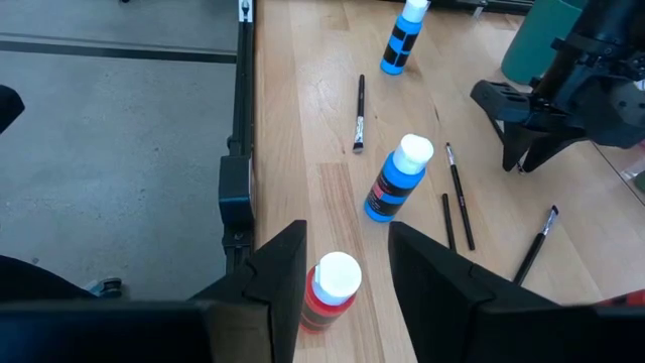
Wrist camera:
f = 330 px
### What lateral and vertical jog brings the TCP onto the line toward the red bottle at pixel x=331, y=289 in inches? Just the number. Positive means left and up.
(0.2, -2.7)

### Depth of the red bottle at pixel x=331, y=289 from the viewer in inches? Just the number.
7.3

